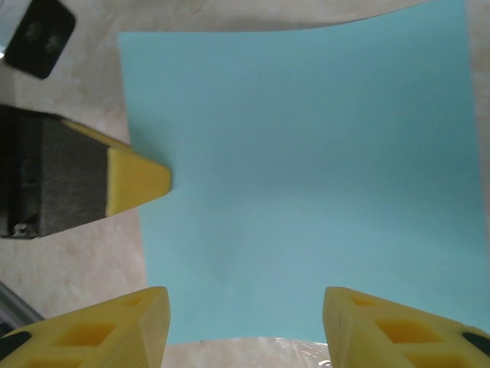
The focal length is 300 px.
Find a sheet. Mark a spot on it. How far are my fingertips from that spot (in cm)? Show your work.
Where the fingertips would meet: pixel (247, 301), depth: about 9.3 cm
Sheet: pixel (306, 169), depth: about 19.5 cm
Forward = object depth - fingertip depth = 19.5 - 9.3 = 10.2 cm
Right of the fingertips: about 3.9 cm
Down from the fingertips: about -4.7 cm
Distance = sqrt(forward^2 + right^2 + down^2) = sqrt(10.2^2 + 3.9^2 + (-4.7)^2) = 11.9 cm
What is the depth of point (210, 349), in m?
0.227
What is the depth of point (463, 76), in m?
0.153
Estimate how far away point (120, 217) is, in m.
0.298
